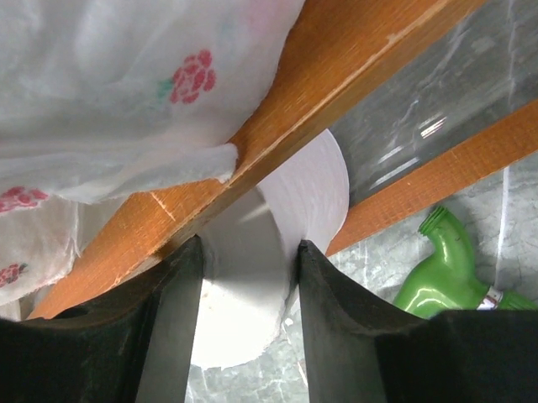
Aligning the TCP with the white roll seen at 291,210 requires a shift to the right.
